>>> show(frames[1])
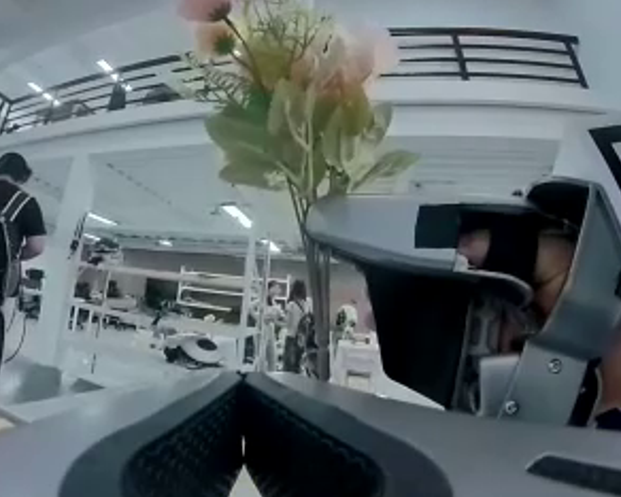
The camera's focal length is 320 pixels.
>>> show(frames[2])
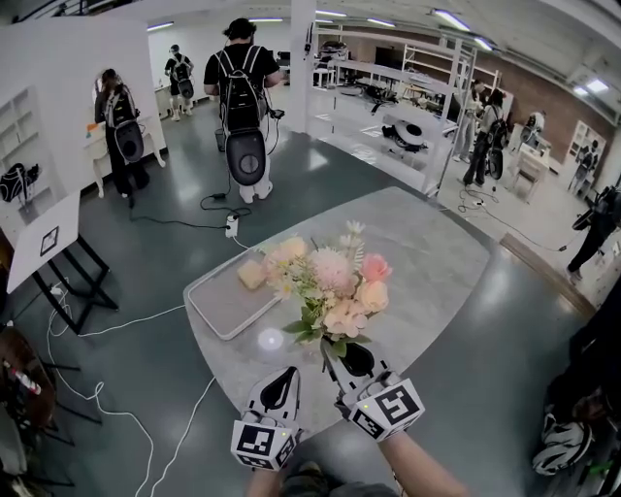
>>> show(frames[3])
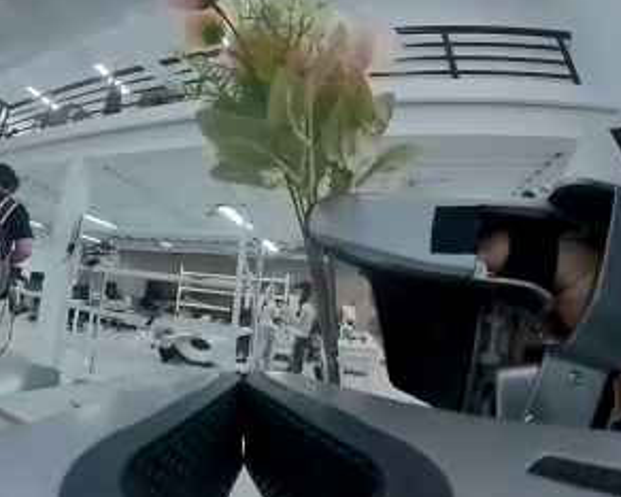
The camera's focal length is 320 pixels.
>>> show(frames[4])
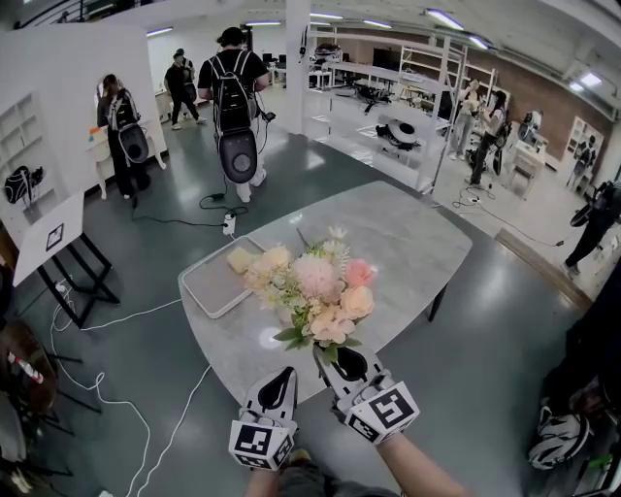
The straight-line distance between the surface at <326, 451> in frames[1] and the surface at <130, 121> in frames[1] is 3.29m.
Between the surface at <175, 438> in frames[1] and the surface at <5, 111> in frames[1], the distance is 5.71m.
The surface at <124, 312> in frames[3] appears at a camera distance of 2.44m.
